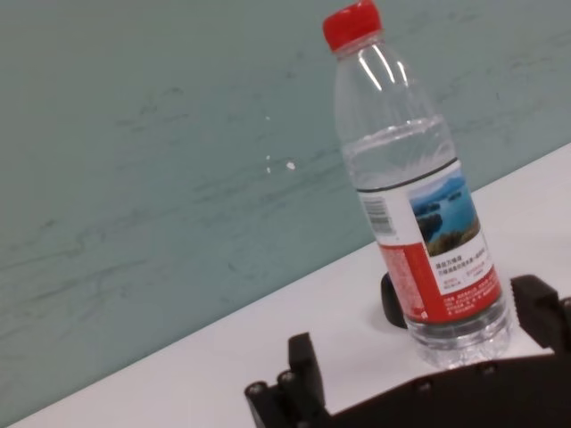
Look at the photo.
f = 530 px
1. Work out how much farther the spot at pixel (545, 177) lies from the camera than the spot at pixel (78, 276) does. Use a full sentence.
Measured from the camera, the spot at pixel (545, 177) sits behind the spot at pixel (78, 276) by 11.3 centimeters.
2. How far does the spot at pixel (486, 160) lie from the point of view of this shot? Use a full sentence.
The distance from the camera to the spot at pixel (486, 160) comes out to 70.0 centimeters.
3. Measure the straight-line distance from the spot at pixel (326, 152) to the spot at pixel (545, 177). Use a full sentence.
The distance of the spot at pixel (326, 152) from the spot at pixel (545, 177) is about 26.5 centimeters.
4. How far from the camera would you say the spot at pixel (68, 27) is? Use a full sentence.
From the viewpoint of this photo, the spot at pixel (68, 27) is 50.9 centimeters away.
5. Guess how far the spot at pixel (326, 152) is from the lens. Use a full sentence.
In camera coordinates, the spot at pixel (326, 152) has a depth of 61.7 centimeters.
